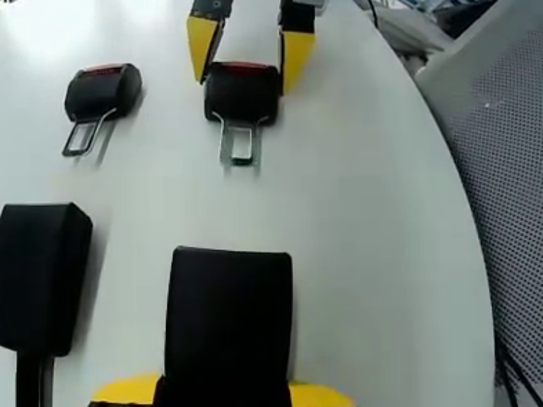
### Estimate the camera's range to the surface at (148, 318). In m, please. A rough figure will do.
It's roughly 0.12 m from the lens.

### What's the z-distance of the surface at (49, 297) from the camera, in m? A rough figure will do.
It's about 0.09 m away.

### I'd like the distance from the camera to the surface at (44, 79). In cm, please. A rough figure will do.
Estimated at 20 cm.

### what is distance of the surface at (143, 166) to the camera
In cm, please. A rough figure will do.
16 cm or so.

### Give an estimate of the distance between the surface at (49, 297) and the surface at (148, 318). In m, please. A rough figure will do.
0.05 m or so.

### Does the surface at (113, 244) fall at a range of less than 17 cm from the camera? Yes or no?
Yes.

